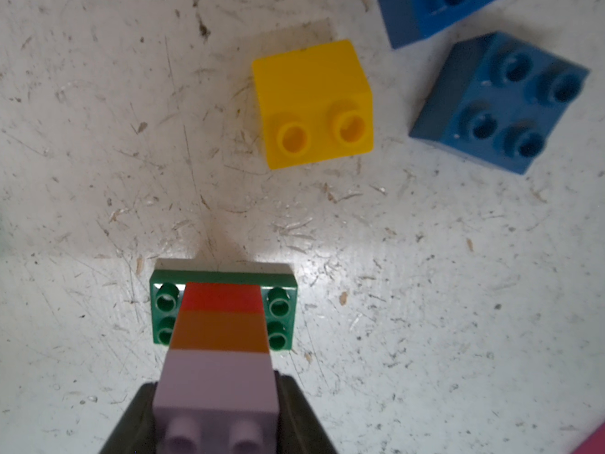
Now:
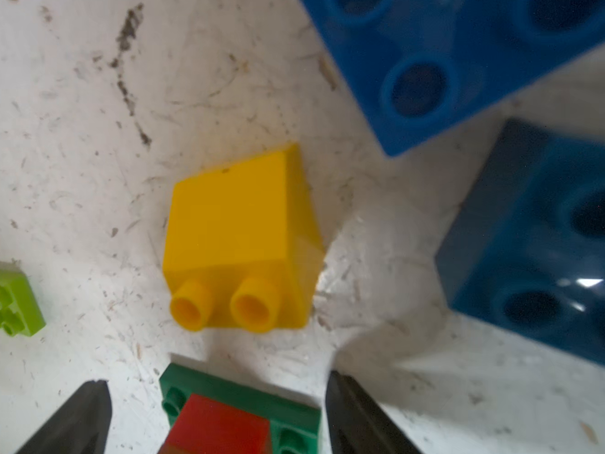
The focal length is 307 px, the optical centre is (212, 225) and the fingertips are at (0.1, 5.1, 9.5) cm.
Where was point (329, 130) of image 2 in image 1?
[359, 41]
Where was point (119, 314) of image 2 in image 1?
[122, 225]
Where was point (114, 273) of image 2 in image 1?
[128, 176]
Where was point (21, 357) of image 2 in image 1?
out of view
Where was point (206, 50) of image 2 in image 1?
out of view
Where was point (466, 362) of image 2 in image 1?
[416, 211]
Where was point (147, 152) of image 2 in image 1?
[203, 44]
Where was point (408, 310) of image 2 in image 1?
[388, 177]
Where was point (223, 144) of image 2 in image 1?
[278, 43]
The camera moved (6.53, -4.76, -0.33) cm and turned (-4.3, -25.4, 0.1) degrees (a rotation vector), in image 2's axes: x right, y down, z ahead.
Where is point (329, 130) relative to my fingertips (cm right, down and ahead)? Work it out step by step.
In image 1: (359, 41)
Lens distortion: small
With the camera's turn undone = (359, 41) rotated by (4.3, 25.4, -0.1) degrees = (612, -87)
Disparity in x = 612 - 329 = 283 px
Pixels from centre = 612 - 212 = 400 px
Depth = (focal length * move right - pixels from centre * move ahead) / disparity = (307 * 6.53 - 400 * (-0.33)) / 283 = (2004.71 - (-132)) / 283 = 2136.71 / 283 = 7.6 cm
Right of the camera = (x - centre x) * depth / focal length = (329 - 212) * 7.6 / 307 = 2.9 cm
Down from the camera = (y - centre y) * depth / focal length = (130 - 225) * 7.6 / 307 = -2.4 cm
Offset = (right, down, depth) - fingertips = (2.9, -2.4, 7.6) - (0.1, 5.1, 9.5) = (2.8, -7.5, -1.9) cm
Between the fingers? no
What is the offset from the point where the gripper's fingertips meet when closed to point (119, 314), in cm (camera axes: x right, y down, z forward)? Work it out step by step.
In image 1: (122, 225)
Lens distortion: small
With the camera's turn undone = (122, 225) rotated by (4.3, 25.4, -0.1) degrees = (261, 202)
Disparity in x = 261 - 119 = 142 px
Pixels from centre = 261 - 212 = 49 px
Depth = (focal length * move right - pixels from centre * move ahead) / disparity = (307 * 6.53 - 49 * (-0.33)) / 142 = (2004.71 - (-16.17)) / 142 = 2020.88 / 142 = 14.2 cm
Right of the camera ~ -4.3 cm
Down from the camera ~ 3.9 cm
Offset = (right, down, depth) - fingertips = (-4.3, 3.9, 14.2) - (0.1, 5.1, 9.5) = (-4.4, -1.2, 4.7) cm
Between the fingers? no
